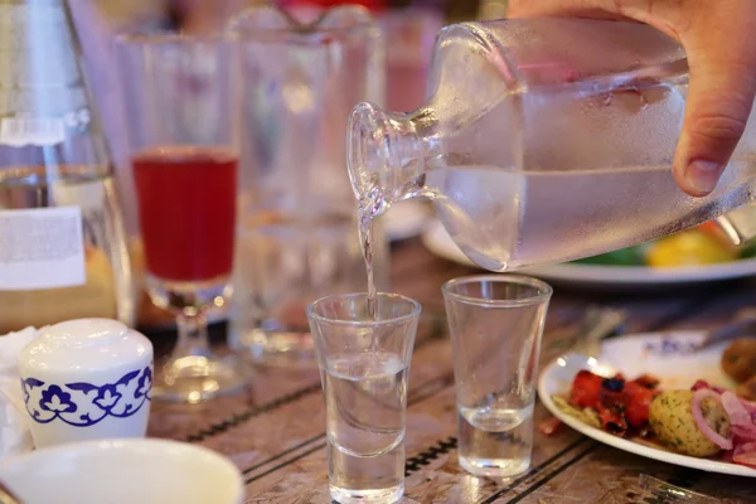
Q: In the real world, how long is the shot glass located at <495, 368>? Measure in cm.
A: about 8.4 cm
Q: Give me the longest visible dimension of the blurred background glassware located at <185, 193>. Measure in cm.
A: about 18.4 cm
